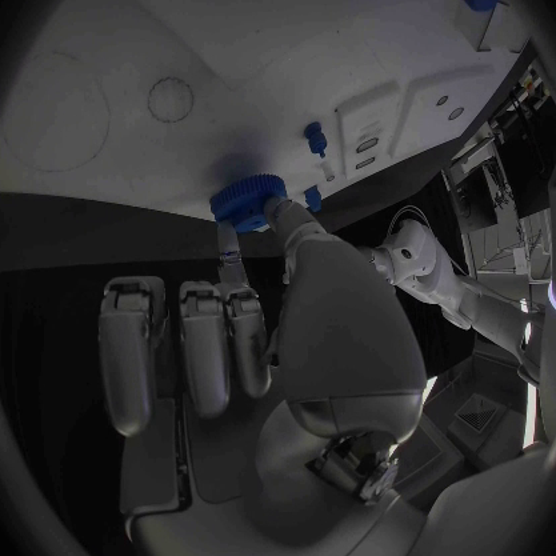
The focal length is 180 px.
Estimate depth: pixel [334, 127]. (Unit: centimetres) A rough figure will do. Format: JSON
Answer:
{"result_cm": 12}
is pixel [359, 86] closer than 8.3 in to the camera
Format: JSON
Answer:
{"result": true}
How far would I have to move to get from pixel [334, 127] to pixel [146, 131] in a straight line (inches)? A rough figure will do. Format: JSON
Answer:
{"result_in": 5}
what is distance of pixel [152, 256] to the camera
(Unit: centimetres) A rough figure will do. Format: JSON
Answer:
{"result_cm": 23}
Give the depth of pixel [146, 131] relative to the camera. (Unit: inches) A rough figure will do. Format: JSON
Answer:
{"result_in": 3}
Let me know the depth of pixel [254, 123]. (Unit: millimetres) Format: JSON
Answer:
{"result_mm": 98}
